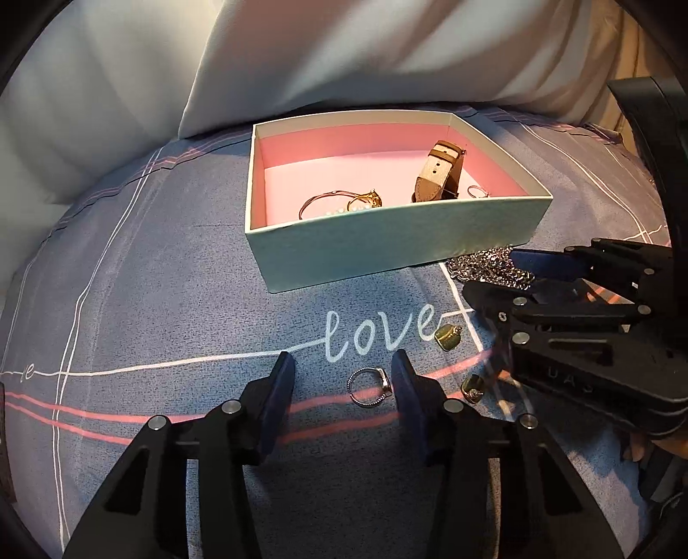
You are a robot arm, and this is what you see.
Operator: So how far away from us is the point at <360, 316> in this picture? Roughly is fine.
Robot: 14 cm
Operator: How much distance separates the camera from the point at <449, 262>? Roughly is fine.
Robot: 16 cm
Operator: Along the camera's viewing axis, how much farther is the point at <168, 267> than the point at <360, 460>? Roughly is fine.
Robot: 7 cm
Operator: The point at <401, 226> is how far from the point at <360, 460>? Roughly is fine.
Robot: 11 cm
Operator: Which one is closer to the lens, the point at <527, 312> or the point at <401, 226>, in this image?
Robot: the point at <527, 312>
